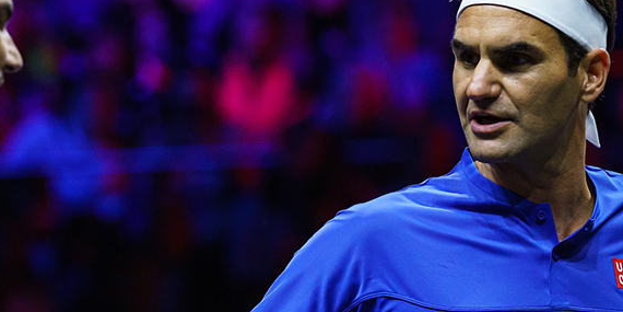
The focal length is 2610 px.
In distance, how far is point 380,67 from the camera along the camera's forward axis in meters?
16.8

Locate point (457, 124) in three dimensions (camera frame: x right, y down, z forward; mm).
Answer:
(894, -194, 16095)

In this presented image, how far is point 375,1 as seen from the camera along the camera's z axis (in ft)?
56.0

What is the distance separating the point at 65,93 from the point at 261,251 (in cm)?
167

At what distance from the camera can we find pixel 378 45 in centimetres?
1682

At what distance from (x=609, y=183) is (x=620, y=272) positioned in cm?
45

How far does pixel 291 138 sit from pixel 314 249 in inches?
470

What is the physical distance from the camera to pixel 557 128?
515cm

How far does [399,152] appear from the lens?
1703 centimetres

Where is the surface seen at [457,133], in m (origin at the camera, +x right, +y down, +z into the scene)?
(0.90, -0.14, 16.24)

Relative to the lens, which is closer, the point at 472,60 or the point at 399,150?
the point at 472,60

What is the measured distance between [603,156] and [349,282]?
36.3ft

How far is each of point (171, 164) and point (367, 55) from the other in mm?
1603

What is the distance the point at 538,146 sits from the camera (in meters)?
5.10

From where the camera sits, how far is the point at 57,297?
18.1 m

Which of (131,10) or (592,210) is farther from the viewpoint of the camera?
(131,10)

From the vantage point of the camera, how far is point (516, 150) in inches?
198

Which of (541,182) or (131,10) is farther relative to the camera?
(131,10)

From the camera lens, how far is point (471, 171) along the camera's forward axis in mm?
5254

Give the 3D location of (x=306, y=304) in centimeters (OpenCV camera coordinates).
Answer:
(-1, 28, 489)

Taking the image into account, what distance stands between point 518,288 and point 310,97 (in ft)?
39.8
